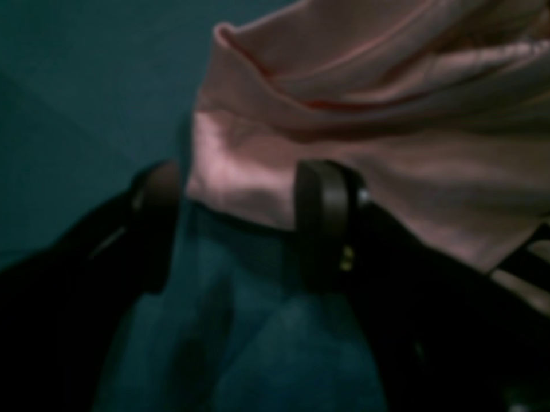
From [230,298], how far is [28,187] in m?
0.115

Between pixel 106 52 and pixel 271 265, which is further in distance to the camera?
pixel 271 265

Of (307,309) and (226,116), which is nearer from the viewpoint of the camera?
(226,116)

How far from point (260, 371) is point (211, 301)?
62mm

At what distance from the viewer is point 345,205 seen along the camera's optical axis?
3.25 inches

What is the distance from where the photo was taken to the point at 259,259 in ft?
0.575

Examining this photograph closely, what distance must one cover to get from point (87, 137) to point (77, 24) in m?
0.045

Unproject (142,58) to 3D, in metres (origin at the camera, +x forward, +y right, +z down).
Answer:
(0.131, -0.058, -0.064)

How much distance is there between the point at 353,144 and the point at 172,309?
0.421ft

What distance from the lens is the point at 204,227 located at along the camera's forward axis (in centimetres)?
16.1

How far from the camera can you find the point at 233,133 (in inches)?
5.35

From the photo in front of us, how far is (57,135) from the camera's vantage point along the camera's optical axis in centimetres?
12.9

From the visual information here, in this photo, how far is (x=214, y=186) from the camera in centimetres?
13.3

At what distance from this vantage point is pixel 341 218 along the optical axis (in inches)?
3.24

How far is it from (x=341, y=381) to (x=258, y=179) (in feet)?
0.547

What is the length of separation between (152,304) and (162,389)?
0.060 metres

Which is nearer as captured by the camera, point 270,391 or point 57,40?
point 57,40

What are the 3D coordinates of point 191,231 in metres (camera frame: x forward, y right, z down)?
(0.160, -0.044, 0.013)

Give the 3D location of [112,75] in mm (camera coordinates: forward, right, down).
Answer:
(129, -71, -57)

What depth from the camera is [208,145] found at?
0.432 feet

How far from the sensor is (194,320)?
0.174 metres
